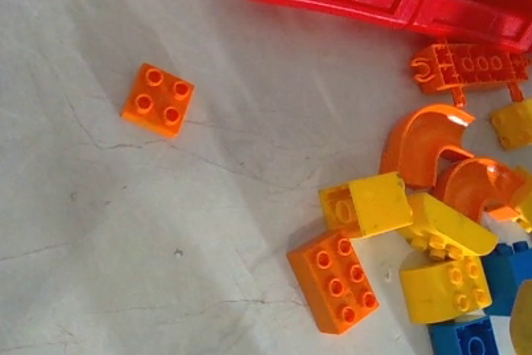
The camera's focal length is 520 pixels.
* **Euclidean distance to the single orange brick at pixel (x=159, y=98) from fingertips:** 19.6 centimeters.
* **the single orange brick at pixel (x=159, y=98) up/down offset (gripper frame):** Down 4.3 centimeters.
